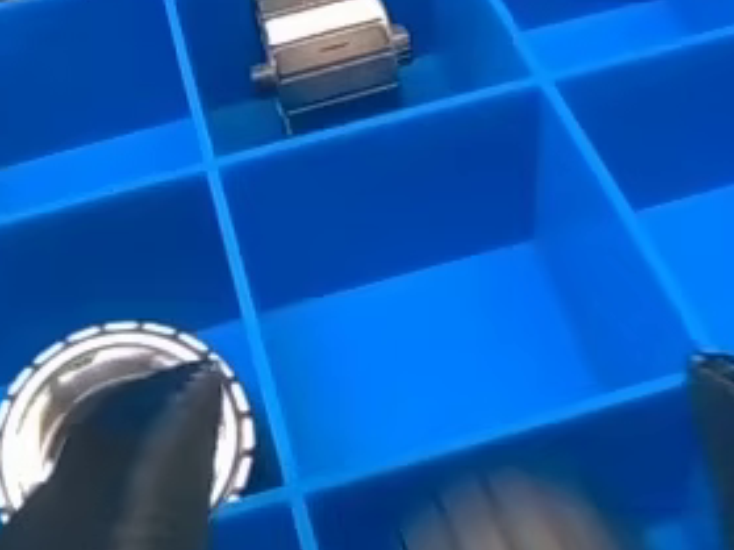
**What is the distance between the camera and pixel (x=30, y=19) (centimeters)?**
approx. 18.8 centimeters

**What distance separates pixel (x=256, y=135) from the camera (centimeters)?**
approx. 20.2 centimeters

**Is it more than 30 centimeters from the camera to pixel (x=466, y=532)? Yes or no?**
no

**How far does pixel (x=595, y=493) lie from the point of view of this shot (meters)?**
approx. 0.124 meters

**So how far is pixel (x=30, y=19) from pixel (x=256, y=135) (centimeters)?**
approx. 4.7 centimeters

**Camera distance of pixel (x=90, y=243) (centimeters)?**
approx. 15.4 centimeters

